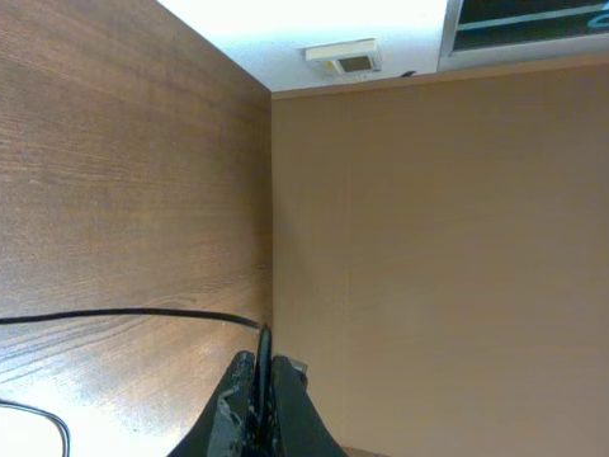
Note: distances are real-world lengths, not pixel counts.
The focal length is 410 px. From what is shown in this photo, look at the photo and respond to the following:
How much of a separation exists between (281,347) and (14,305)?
28.93 inches

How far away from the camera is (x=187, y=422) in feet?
2.00

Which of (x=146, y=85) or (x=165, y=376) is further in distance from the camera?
(x=165, y=376)

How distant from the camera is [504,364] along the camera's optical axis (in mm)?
883

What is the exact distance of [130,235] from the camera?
1.580ft

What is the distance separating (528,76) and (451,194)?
27.7 cm

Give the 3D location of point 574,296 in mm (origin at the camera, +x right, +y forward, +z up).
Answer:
(530, 850, -134)

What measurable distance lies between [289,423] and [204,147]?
63.9 cm

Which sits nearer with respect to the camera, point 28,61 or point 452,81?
point 28,61

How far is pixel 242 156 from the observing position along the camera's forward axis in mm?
813

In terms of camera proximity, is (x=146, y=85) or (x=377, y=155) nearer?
(x=146, y=85)

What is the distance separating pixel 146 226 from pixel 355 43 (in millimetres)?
463

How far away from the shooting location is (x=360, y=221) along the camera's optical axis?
0.95 m

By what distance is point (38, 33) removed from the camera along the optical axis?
0.35 meters

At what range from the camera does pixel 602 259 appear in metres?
0.84

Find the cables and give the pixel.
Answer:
(121, 311)

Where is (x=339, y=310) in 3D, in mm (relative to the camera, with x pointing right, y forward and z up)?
(79, 966, -190)

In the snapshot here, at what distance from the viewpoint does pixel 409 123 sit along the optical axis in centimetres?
91.9
